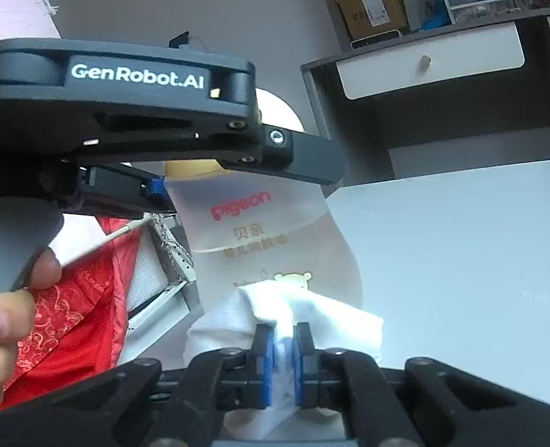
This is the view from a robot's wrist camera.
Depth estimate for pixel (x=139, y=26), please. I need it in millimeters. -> 2079 mm
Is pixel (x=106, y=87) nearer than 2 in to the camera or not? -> No
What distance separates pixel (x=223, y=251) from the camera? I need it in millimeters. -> 165 mm
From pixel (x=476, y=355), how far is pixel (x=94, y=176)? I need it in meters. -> 0.182 m
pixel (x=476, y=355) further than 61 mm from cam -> Yes
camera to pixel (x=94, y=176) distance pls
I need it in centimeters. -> 16.3 cm
